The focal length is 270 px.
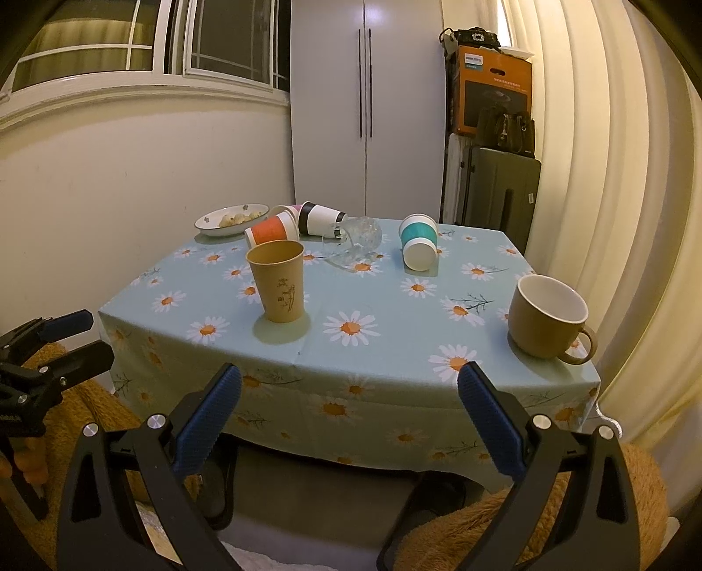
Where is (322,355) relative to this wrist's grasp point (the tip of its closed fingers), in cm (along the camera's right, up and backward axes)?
(-2.8, -3.3, -15.8)

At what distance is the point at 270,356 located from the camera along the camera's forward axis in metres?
0.284

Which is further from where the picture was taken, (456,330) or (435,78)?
(435,78)

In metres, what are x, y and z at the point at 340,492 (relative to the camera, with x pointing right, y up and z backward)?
(-0.017, -0.453, -0.486)

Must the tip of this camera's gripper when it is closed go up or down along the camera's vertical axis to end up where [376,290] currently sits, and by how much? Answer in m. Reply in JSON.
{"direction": "up", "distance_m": 0.038}

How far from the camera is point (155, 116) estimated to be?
598 mm

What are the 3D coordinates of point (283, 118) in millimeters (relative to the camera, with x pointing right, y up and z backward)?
(-430, 1160, -1506)

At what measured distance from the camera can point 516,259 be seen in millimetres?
484

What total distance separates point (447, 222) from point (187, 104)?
1.612 m

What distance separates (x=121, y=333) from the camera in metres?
0.343

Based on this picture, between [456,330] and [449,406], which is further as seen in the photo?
[456,330]

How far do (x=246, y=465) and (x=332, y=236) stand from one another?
0.586 m

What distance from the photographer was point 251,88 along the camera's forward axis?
108.0cm

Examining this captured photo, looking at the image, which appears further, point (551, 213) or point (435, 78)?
point (435, 78)

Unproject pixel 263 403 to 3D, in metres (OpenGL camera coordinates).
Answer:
(-0.113, -0.150, -0.327)

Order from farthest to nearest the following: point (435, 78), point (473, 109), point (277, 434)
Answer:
point (435, 78) > point (473, 109) > point (277, 434)

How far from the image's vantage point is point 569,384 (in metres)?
0.219

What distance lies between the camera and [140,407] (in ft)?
1.335

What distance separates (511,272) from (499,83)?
1.283 meters

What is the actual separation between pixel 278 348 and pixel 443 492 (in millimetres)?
456

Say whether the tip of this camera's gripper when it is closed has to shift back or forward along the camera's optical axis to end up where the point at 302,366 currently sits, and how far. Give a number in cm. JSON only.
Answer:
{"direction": "forward", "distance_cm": 14.5}

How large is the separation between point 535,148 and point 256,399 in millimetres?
1552

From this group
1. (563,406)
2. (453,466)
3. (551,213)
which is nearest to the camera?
(563,406)

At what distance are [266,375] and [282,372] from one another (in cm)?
2.5

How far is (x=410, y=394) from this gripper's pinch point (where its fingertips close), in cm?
15.7

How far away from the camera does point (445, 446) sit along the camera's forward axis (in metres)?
0.298

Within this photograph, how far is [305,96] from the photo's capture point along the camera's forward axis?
1440 mm
